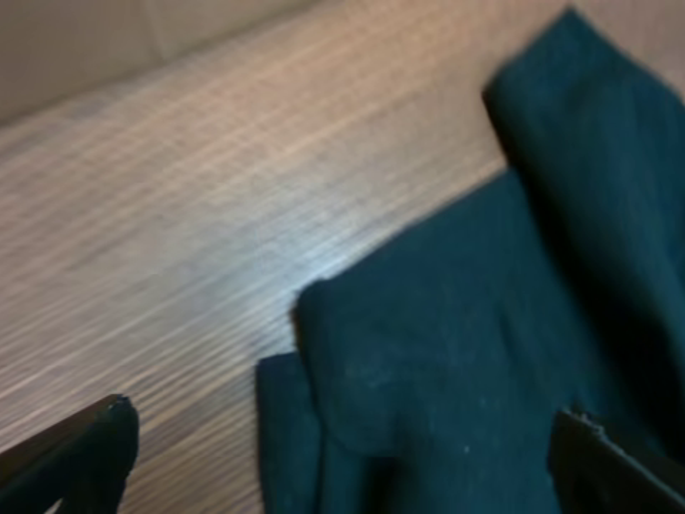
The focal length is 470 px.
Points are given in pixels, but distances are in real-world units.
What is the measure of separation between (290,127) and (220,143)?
3.7cm

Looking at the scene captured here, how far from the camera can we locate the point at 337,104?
0.26m

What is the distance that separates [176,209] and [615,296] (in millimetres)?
218

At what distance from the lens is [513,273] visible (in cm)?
23.9

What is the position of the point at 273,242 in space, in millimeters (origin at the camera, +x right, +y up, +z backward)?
(-34, 7, -229)

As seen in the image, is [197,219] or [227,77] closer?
[197,219]

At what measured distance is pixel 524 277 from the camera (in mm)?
239

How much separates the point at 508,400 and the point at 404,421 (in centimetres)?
5.2

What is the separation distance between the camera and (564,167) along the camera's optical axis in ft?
0.78

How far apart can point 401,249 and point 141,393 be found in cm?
13.8

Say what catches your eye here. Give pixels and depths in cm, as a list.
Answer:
- dark cloth [517,329]: 23.1 cm

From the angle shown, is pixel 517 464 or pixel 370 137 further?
pixel 370 137

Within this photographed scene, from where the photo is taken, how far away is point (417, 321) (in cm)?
22.6

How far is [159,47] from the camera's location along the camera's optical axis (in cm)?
23.7

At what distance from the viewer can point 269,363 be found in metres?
0.21

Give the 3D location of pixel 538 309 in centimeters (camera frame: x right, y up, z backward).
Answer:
(10.0, -2.7, -23.5)

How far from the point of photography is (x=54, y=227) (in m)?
0.22

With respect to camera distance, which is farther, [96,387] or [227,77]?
[227,77]
